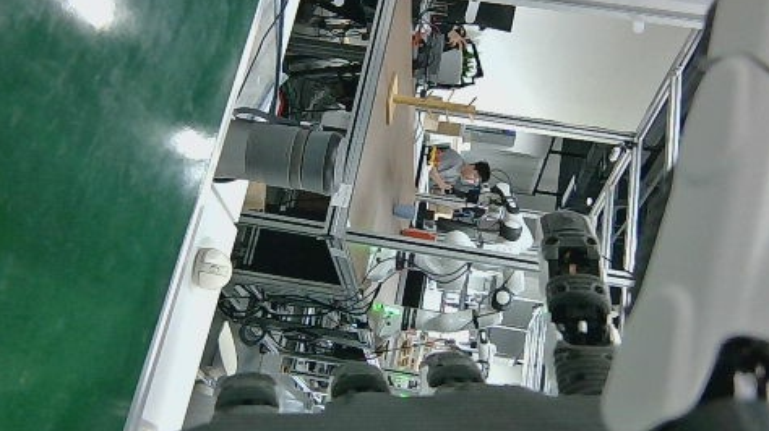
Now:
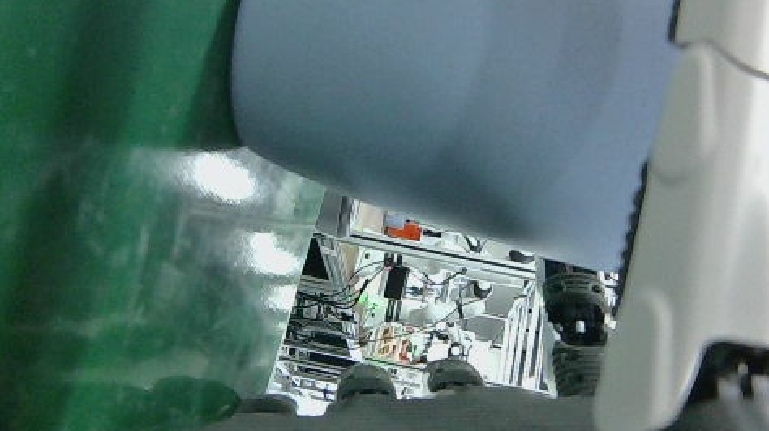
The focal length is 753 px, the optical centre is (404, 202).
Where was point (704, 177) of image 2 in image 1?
moved
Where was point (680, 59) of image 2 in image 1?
moved
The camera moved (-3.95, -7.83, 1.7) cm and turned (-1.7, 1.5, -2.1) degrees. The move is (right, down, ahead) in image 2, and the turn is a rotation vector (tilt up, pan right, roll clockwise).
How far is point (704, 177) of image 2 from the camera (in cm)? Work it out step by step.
Same point in image 1: it moved, so can't triangulate
Depth ≈ 8.1 cm
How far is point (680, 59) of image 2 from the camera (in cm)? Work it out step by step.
Same point in image 1: it moved, so can't triangulate
Depth ≈ 8.6 cm
